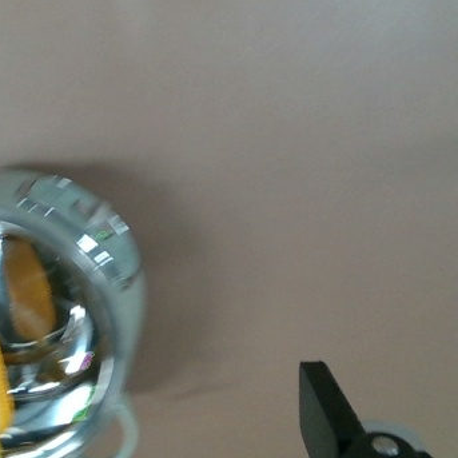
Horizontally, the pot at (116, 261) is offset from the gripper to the left.
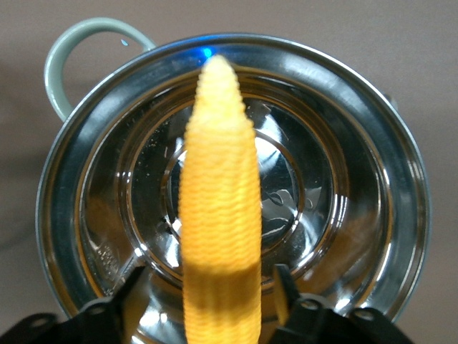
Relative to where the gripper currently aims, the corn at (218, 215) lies 0.4 centimetres to the right and 3.8 centimetres up.
